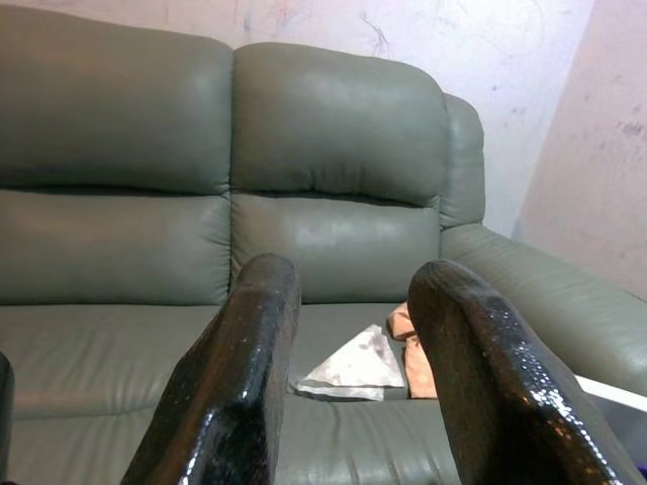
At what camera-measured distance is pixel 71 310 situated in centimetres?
81.3

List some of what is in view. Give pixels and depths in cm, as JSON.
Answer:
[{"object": "white paper scrap", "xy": [355, 368], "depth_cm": 74.7}]

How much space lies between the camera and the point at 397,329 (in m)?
0.836

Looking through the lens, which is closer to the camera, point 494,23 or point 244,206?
point 244,206

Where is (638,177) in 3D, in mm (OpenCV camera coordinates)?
(862, -175, 1110)

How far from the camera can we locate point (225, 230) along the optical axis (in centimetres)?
92.6

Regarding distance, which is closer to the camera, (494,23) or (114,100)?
(114,100)

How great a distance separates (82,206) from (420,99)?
0.808 metres

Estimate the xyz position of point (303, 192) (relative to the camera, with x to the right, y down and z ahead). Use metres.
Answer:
(-0.051, -0.116, 0.978)

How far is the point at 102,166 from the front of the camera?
854 millimetres

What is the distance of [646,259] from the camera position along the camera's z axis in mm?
1079

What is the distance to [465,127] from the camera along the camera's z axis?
3.698ft

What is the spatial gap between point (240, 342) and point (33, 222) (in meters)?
0.970

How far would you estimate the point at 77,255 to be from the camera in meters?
0.832

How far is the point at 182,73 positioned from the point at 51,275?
0.498 m

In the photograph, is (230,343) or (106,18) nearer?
(230,343)

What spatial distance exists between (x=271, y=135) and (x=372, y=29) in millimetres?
521

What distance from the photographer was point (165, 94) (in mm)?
851
